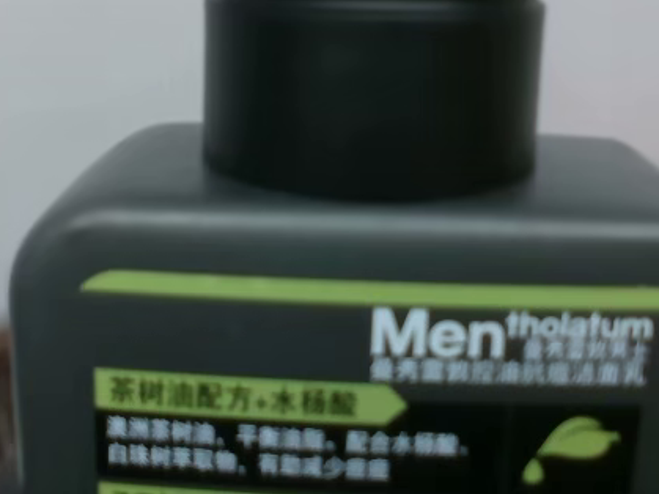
Determine, in the wrist camera frame, whether the TCP must shift up or down to point straight at the flask located at x=364, y=359.
(1) down
(2) up
=> (2)
